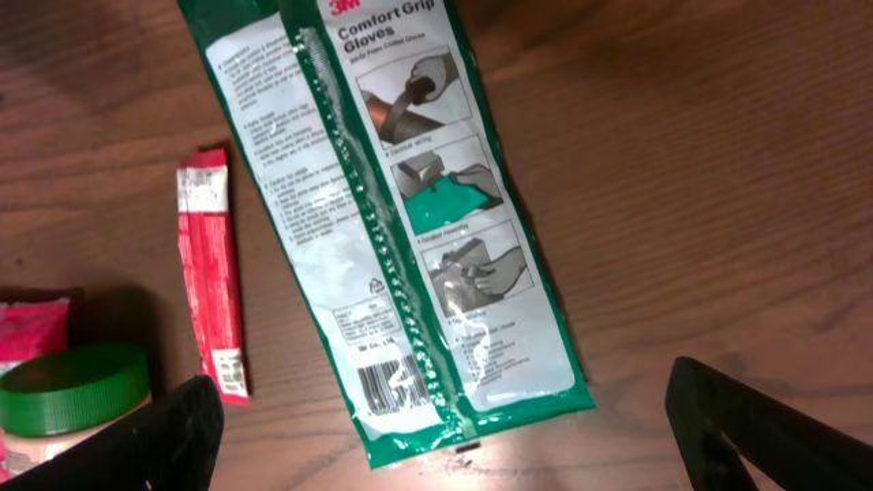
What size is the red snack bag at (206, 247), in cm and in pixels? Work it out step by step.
Real size ≈ 14.7 cm
Opposite edges: (198, 153), (221, 397)
Apparent size = √((221 − 198)² + (397 − 153)²) = 245 px
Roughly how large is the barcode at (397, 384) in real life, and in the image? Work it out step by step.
Real size ≈ 3.5 cm
Opposite edges: (365, 394), (421, 378)
Apparent size = √((421 − 365)² + (394 − 378)²) = 58 px
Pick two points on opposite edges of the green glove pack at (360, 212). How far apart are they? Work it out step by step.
Real size ≈ 12.9 cm
Opposite edges: (281, 241), (502, 161)
Apparent size = √((502 − 281)² + (241 − 161)²) = 235 px
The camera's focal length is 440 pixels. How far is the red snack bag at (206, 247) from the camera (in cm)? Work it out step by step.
Distance from the camera = focal length × real size / apparent size = 440 × 14.7 / 245 = 26.4 cm
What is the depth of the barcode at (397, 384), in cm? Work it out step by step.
Distance from the camera = focal length × real size / apparent size = 440 × 3.5 / 58 = 26.6 cm
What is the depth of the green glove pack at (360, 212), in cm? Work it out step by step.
Distance from the camera = focal length × real size / apparent size = 440 × 12.9 / 235 = 24.2 cm
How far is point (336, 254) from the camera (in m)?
0.244
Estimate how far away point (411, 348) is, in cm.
24.7
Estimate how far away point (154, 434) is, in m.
0.075
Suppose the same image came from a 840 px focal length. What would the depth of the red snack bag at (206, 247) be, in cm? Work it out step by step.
Distance from the camera = focal length × real size / apparent size = 840 × 14.7 / 245 = 50.4 cm
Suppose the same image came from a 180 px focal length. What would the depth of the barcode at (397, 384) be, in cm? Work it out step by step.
Distance from the camera = focal length × real size / apparent size = 180 × 3.5 / 58 = 10.9 cm
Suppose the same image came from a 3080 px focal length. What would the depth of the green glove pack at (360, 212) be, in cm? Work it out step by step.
Distance from the camera = focal length × real size / apparent size = 3080 × 12.9 / 235 = 169.1 cm
